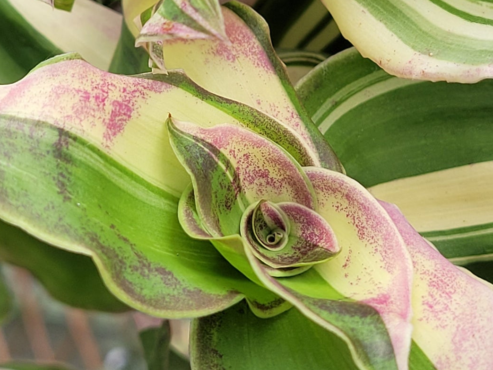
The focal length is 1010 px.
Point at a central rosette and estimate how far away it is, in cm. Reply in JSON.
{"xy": [302, 239], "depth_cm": 13.3}
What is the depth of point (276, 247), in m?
0.133
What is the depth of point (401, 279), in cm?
12.4
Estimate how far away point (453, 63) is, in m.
0.131
